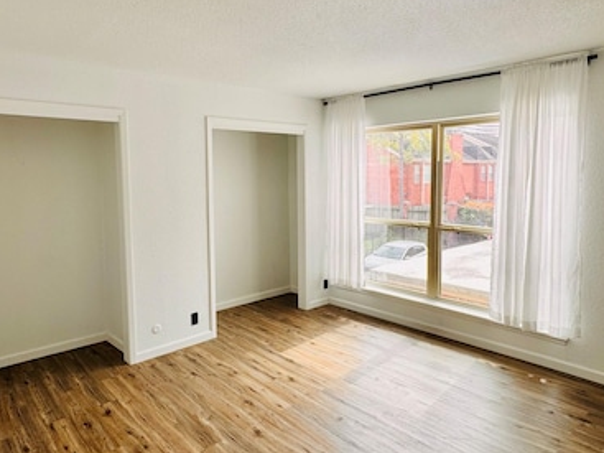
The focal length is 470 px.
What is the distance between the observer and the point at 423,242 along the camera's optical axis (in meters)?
4.86

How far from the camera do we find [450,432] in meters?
2.87

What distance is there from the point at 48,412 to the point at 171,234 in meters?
1.72

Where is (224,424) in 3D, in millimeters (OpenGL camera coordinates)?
(-509, -1297, -2959)

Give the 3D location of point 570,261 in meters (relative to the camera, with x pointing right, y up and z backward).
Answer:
(2.04, -0.27, -3.63)

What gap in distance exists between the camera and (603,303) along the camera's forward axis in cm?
353

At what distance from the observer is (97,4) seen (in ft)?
7.95

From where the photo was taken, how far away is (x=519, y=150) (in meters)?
3.86

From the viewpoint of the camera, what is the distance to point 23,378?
3640 mm

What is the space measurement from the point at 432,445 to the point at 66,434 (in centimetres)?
226

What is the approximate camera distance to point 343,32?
2963 millimetres

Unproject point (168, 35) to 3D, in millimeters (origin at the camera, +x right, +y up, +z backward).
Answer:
(-813, 1147, -2932)

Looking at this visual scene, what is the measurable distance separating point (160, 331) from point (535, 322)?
3195 millimetres

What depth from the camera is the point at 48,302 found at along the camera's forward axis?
414 cm

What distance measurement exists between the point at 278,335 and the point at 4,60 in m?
3.20

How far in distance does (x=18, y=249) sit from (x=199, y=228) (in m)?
1.54

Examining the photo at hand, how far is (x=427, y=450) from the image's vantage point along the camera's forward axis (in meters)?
2.67

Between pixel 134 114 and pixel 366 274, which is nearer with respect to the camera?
pixel 134 114

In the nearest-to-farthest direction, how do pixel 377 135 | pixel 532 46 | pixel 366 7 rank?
pixel 366 7
pixel 532 46
pixel 377 135

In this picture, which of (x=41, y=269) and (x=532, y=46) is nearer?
(x=532, y=46)

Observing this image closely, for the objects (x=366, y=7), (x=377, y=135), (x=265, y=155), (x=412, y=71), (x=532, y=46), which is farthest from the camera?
(x=265, y=155)

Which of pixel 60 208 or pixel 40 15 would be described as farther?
pixel 60 208

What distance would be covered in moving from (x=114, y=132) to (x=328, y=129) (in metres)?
2.44
